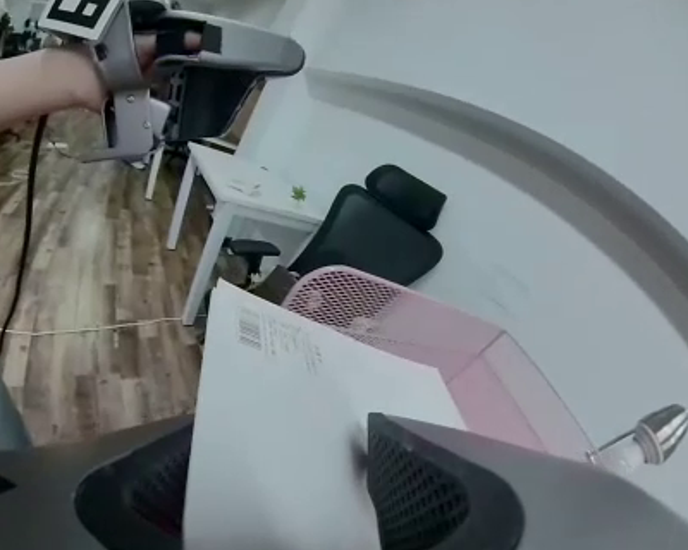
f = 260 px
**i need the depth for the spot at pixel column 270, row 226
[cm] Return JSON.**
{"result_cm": 172.5}

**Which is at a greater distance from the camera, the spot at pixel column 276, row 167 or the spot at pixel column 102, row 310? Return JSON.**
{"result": "spot at pixel column 276, row 167"}

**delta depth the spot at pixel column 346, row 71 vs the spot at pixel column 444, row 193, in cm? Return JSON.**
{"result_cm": 21.2}

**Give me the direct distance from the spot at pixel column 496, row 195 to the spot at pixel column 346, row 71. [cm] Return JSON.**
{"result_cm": 103.7}

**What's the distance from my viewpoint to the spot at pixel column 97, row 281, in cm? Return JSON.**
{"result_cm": 104.5}

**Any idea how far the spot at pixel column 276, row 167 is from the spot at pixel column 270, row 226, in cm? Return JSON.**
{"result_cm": 47.9}

